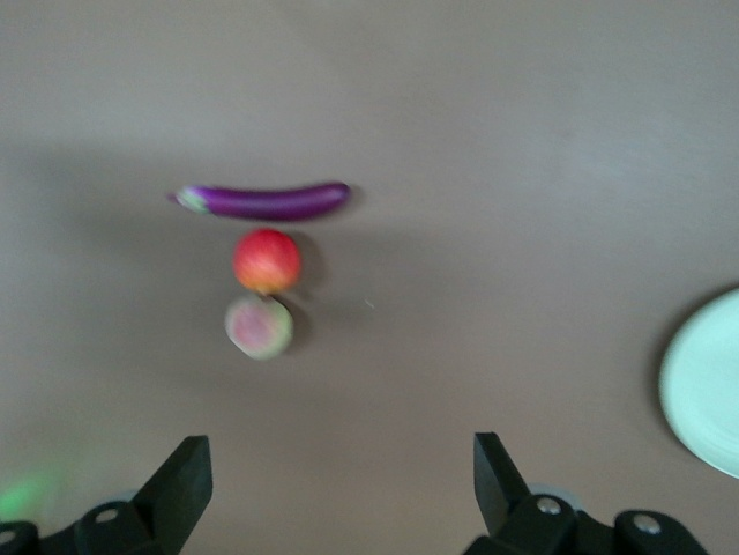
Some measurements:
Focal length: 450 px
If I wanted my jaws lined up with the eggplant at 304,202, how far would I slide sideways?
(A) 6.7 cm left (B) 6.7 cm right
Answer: A
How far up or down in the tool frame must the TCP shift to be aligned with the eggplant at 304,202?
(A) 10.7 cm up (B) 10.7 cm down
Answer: A
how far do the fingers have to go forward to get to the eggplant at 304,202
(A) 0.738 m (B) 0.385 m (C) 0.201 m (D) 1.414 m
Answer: B
